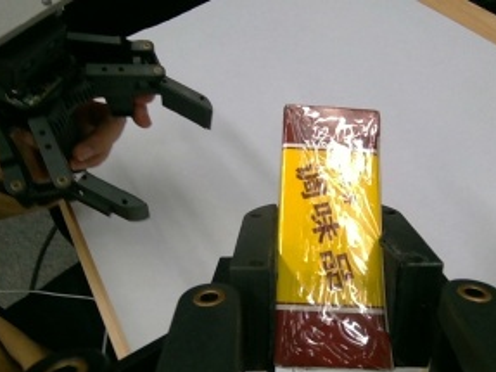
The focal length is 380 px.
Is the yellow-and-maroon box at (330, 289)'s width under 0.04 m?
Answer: Yep
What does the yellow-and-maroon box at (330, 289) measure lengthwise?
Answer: 0.067 m
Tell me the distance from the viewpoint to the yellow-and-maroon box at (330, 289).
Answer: 0.086 m
